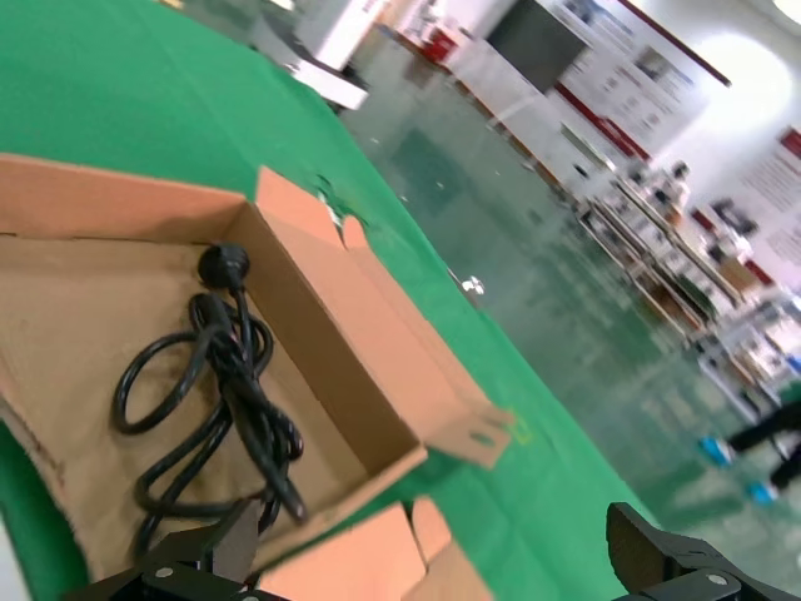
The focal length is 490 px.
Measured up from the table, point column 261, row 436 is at 5.4 centimeters.
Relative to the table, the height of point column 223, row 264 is 2.8 centimeters.
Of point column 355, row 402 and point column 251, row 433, point column 355, row 402 is lower.
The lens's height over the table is 24.5 centimeters.
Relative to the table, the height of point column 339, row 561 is 4.6 centimeters.
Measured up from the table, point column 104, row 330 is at 0.0 centimeters.
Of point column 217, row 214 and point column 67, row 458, point column 217, row 214 is higher.
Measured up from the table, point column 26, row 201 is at 3.0 centimeters.
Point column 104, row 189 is 4.4 centimeters above the table.
